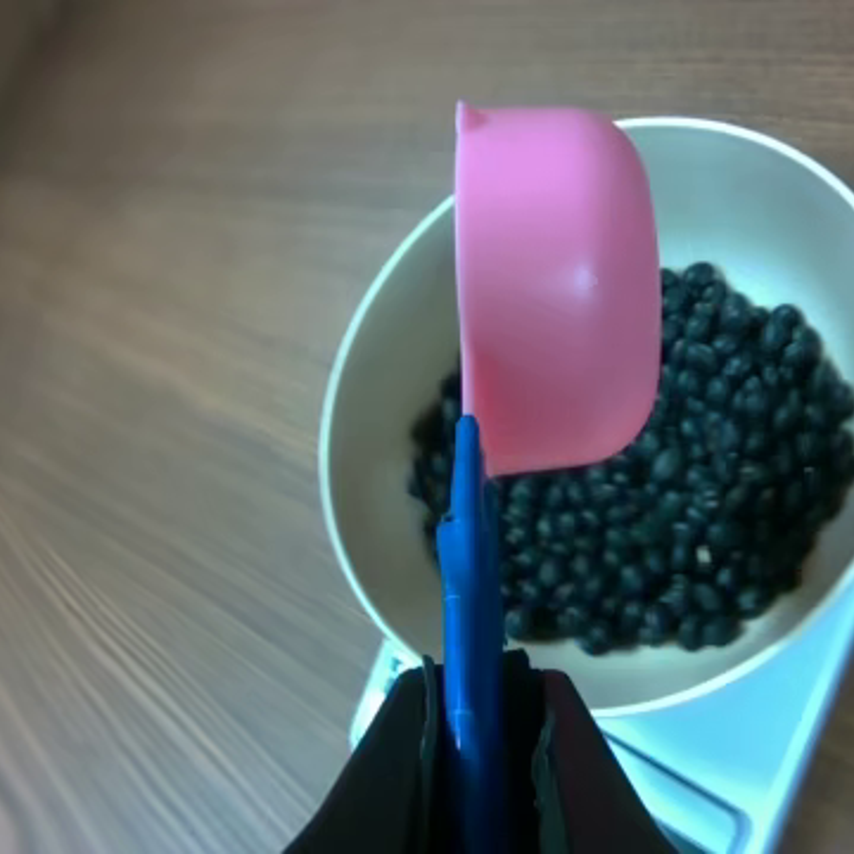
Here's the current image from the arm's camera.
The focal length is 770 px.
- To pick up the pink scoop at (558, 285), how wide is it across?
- 3.3 cm
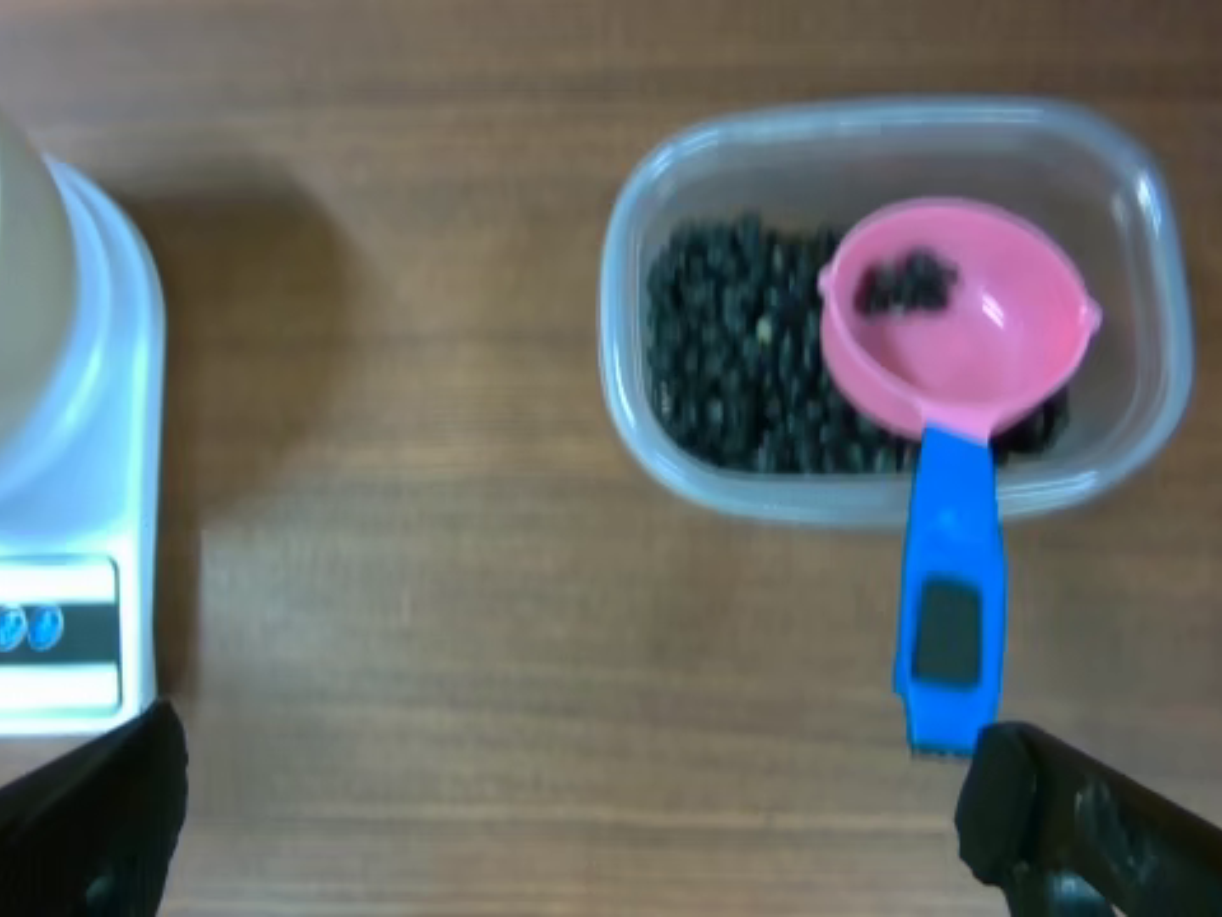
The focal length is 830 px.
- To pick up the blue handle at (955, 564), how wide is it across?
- 2.5 cm
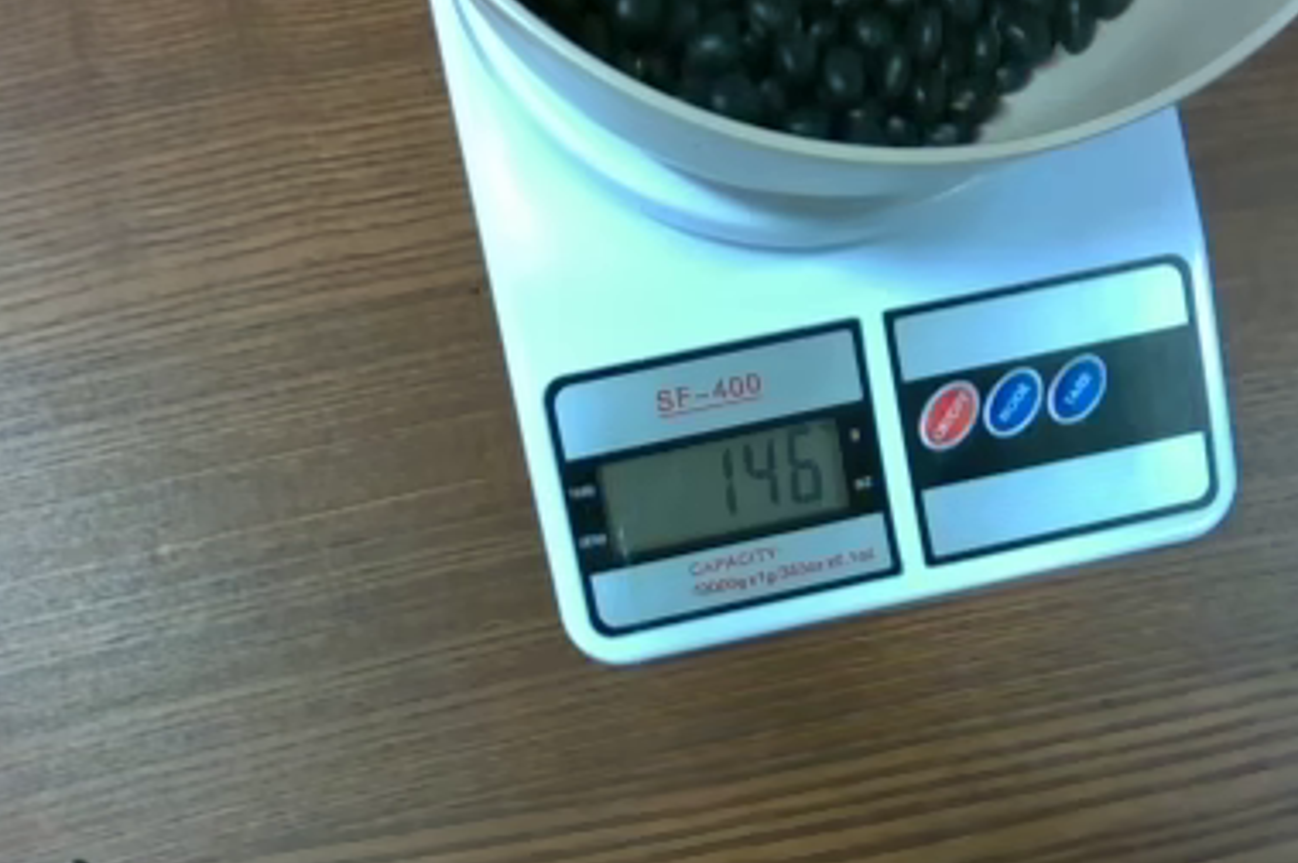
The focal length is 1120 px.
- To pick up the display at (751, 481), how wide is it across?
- 2.1 cm
